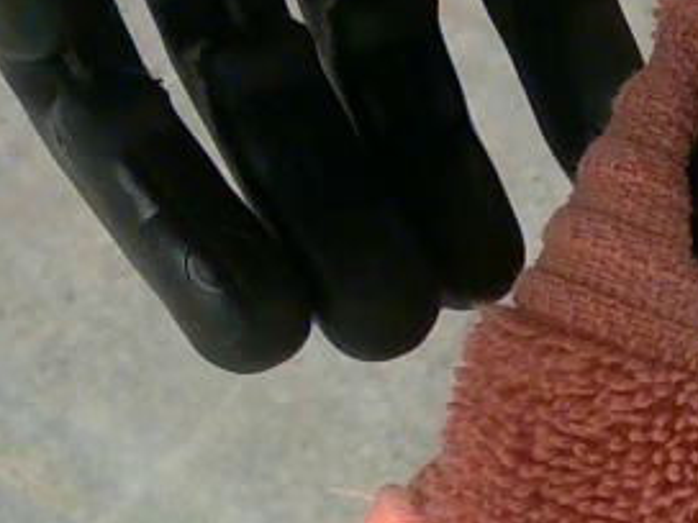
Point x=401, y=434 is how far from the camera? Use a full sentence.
The estimated depth of point x=401, y=434 from the camera is 23.7 inches.

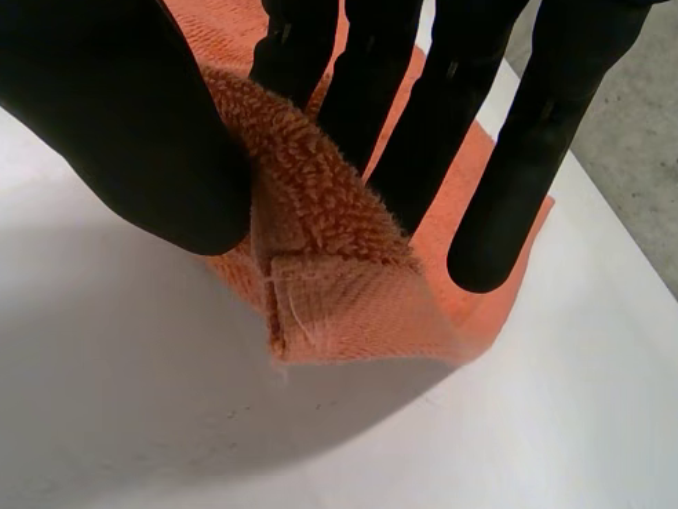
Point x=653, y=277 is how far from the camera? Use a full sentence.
The estimated depth of point x=653, y=277 from the camera is 22.0 inches.

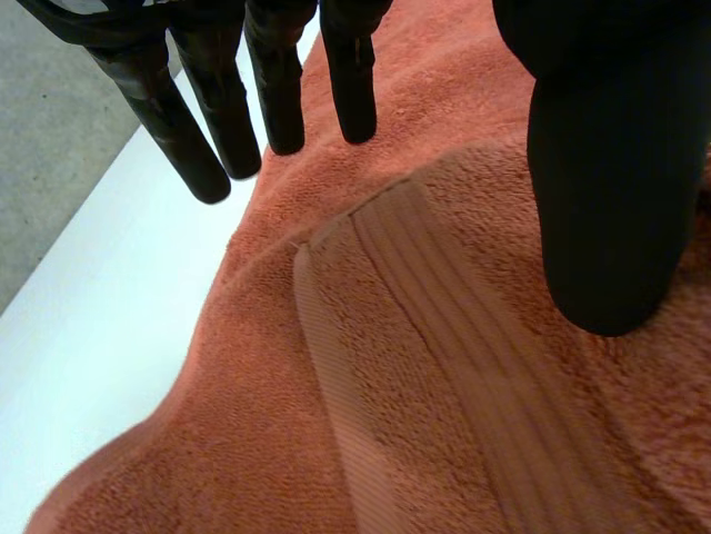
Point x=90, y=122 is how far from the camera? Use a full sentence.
The estimated depth of point x=90, y=122 from the camera is 19.4 inches.

